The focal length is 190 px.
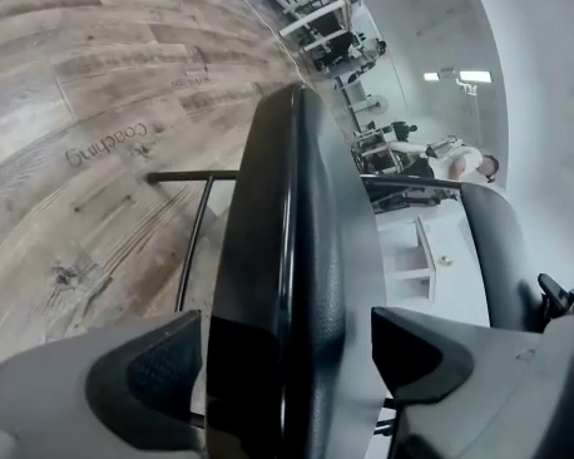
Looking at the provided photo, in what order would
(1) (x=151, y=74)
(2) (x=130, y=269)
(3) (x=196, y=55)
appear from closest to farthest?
(2) (x=130, y=269) < (1) (x=151, y=74) < (3) (x=196, y=55)

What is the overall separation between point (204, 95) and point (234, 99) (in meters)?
0.176

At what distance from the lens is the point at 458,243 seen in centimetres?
198.2

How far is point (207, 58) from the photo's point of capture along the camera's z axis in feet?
1.874

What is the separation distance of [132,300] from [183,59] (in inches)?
29.94

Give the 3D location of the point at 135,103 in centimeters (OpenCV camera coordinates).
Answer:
(-39.0, -31.7, 35.1)

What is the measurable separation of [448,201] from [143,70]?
3.549 m

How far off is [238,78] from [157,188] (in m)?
0.710

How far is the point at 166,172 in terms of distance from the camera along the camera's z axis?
1.297 ft

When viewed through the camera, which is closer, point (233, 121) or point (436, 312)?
point (233, 121)

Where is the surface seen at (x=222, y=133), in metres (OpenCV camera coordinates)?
(-0.232, -0.341, 0.610)

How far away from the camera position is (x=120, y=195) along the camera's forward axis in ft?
1.063

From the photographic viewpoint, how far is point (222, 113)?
0.621m

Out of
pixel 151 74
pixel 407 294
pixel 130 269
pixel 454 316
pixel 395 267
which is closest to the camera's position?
pixel 130 269

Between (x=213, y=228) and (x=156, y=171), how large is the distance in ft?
0.712

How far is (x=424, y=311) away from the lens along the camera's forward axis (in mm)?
1715

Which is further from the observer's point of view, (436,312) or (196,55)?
(436,312)

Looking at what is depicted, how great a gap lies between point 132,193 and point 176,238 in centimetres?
14.5

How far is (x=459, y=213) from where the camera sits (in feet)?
6.938

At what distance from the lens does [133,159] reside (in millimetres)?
351

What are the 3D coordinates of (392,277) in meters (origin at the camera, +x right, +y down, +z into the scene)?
(1.049, 0.490, 1.707)

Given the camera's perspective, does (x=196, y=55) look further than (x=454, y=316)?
No

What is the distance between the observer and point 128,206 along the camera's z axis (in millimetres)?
337
